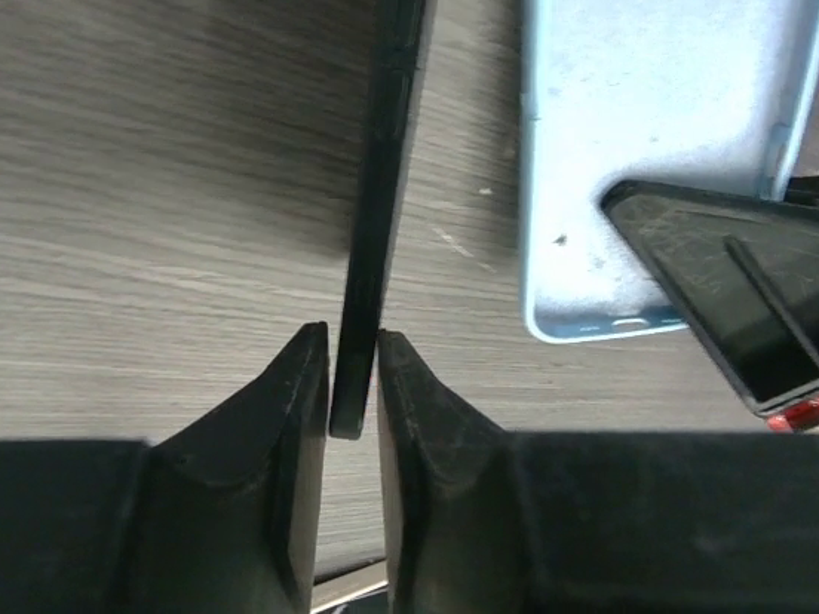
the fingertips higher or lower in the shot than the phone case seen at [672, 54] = lower
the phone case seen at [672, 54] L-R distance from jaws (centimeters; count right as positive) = 8.7
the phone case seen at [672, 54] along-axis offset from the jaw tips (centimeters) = 7.0
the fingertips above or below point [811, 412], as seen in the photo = above
